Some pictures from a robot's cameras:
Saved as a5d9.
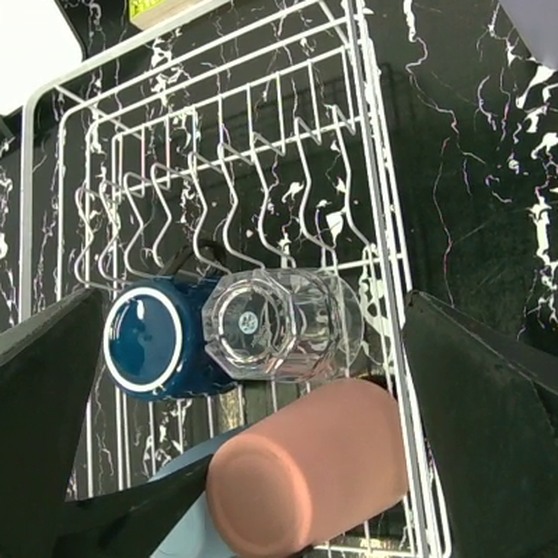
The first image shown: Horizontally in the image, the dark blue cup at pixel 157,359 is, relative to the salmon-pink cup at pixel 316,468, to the left.
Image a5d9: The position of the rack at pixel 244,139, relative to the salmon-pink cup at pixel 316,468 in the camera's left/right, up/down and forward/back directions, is 39 mm left, 197 mm up and 230 mm forward.
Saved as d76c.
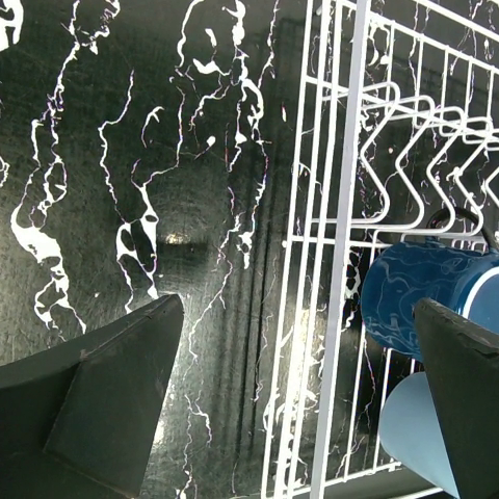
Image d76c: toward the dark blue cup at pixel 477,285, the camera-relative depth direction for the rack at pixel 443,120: closer
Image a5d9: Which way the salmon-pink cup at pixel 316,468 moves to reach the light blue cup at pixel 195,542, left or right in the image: left.
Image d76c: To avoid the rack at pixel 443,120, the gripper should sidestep left.
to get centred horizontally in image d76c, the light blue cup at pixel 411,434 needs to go left.
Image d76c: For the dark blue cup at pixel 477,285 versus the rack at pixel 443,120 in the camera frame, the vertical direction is down.
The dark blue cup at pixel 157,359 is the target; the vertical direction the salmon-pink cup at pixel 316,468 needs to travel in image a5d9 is up.
